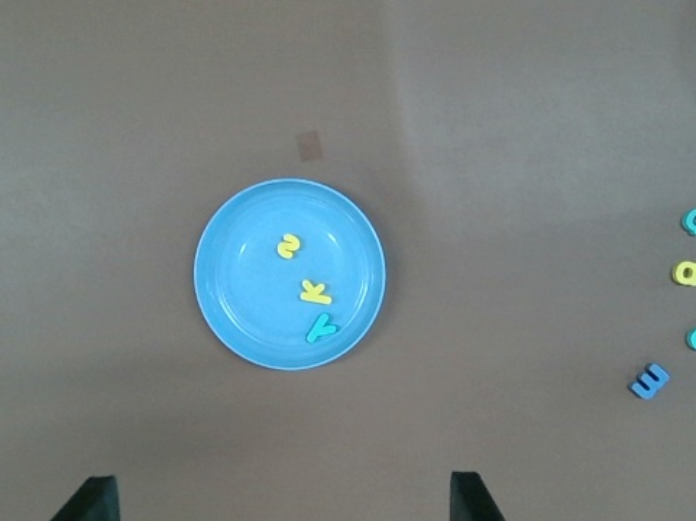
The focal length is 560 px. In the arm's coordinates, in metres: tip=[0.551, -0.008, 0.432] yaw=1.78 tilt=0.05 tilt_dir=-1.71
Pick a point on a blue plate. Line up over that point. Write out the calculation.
Blue plate: pixel (235, 298)
Spot straight below the gripper: (331, 301)
Offset right in the image ≈ -0.102 m
Offset up in the image ≈ 0.004 m
Image right, in the arm's axes = (cos(yaw), sin(yaw)) = (cos(1.78), sin(1.78)) = (-0.208, 0.978)
Image up, in the arm's axes = (-sin(yaw), cos(yaw)) = (-0.978, -0.208)
Move = offset right × image right + offset up × image up = -0.102 × (-0.208, 0.978) + 0.004 × (-0.978, -0.208) = (0.017, -0.101) m
New position = tip + move = (0.551, -0.008) + (0.017, -0.101) = (0.568, -0.109) m
Length of the move = √(0.017² + (-0.101)²) = 0.102 m
Lined up already (within 0.02 m)? 0.102 ≥ 0.02, so no
